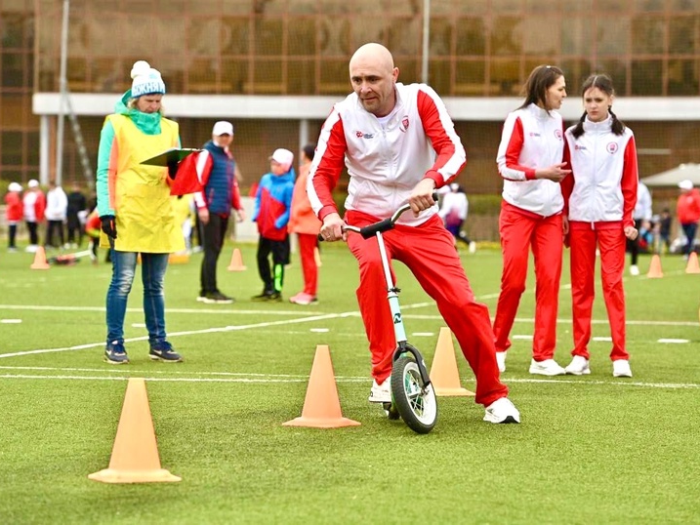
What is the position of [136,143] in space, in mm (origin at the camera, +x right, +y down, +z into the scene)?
(-1534, -851, 10965)

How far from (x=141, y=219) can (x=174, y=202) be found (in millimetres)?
1691

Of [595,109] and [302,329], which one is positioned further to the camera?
[302,329]

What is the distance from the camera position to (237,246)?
4423 cm

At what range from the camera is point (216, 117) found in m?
62.1

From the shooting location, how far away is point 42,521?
5425mm

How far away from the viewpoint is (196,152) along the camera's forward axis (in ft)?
35.7

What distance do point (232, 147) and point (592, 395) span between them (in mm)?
51690

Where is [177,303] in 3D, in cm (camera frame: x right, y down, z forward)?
(-206, 50, 1825)

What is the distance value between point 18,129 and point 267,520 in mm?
63683

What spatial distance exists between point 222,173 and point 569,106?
42.0 meters

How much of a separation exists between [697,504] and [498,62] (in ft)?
180

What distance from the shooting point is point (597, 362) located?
11.7 metres

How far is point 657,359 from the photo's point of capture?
11878 mm

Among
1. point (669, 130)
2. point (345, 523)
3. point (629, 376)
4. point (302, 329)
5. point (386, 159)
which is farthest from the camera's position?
point (669, 130)

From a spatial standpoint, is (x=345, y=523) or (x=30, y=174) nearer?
(x=345, y=523)

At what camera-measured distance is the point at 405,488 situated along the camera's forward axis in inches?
240

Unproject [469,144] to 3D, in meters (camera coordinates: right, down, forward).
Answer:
(4.84, -4.79, 62.26)

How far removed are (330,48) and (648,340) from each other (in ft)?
159

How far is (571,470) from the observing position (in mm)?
6582

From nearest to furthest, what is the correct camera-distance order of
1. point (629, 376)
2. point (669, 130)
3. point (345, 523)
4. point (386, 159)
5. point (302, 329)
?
1. point (345, 523)
2. point (386, 159)
3. point (629, 376)
4. point (302, 329)
5. point (669, 130)

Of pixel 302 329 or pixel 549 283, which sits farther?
pixel 302 329

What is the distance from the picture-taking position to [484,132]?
6214 centimetres
